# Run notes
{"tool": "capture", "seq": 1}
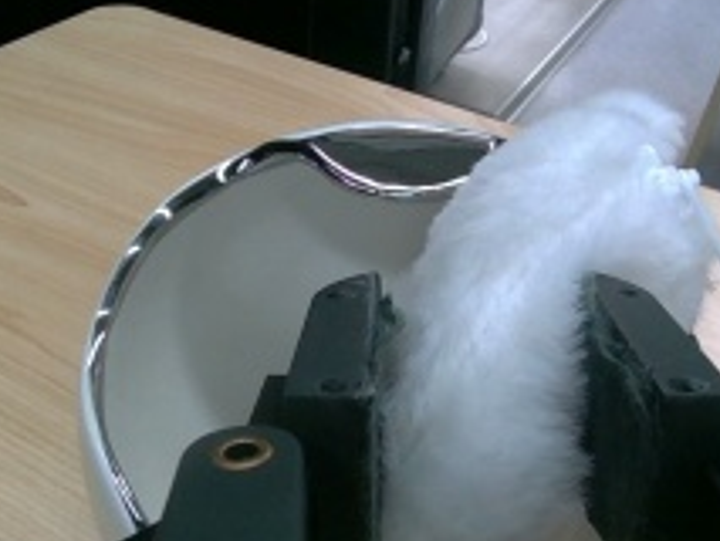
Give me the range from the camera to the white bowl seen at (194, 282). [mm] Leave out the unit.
177
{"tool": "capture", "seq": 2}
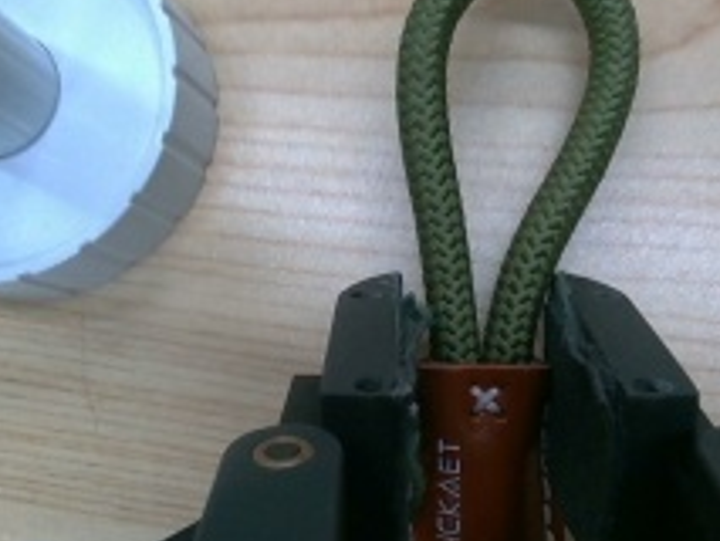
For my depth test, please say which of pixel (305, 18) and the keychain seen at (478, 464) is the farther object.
pixel (305, 18)
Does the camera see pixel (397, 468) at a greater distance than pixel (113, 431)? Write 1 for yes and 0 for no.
0
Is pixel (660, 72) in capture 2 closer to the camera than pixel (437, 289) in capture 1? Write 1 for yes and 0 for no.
0
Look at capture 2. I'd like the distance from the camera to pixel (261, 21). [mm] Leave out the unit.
123
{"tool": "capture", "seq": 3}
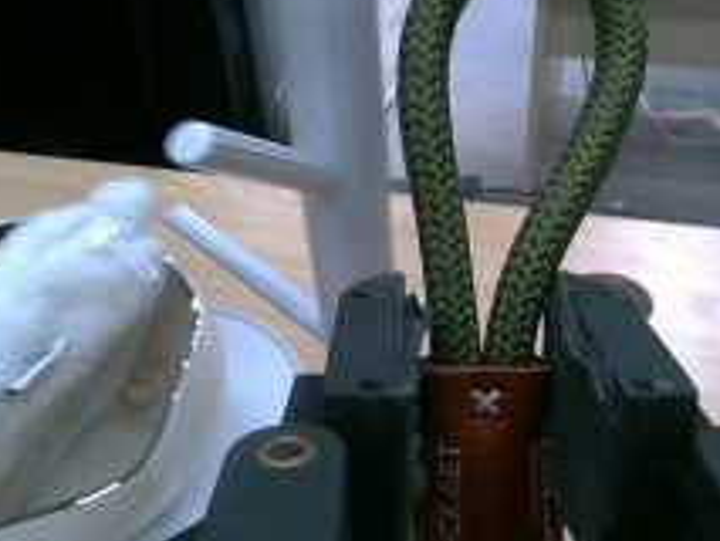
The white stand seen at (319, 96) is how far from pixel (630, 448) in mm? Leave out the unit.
99
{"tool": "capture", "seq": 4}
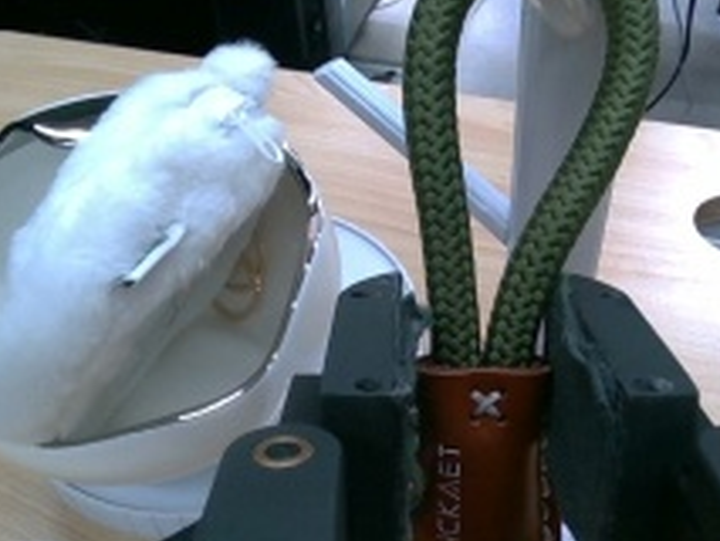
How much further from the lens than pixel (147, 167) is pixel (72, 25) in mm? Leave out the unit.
1203
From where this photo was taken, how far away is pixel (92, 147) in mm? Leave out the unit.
187
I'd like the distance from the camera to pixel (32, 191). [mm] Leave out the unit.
263
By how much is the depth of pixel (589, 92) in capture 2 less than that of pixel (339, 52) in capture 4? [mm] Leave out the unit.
1566
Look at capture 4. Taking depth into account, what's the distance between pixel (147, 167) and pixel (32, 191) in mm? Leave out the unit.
100
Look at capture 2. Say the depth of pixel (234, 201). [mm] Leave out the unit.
120
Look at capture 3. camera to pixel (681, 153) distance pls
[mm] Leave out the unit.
1744
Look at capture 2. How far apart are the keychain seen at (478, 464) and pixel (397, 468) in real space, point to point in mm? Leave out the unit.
16
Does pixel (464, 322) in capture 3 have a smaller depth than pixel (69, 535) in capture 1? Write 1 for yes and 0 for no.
1
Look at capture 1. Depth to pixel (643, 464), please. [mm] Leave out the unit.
71
